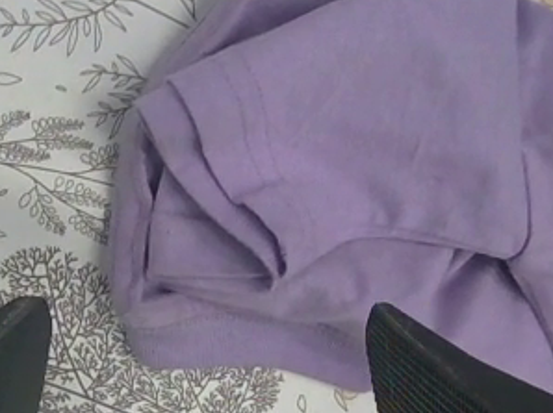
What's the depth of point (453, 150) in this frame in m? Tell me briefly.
Somewhere near 0.231m.
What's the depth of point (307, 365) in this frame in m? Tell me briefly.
Somewhere near 0.251m.
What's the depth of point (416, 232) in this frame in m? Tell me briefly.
Somewhere near 0.236m.
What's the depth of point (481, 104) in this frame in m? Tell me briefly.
Somewhere near 0.231m.
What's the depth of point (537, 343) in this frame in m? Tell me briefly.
Somewhere near 0.269m.
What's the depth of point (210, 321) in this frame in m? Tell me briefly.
Somewhere near 0.233m.
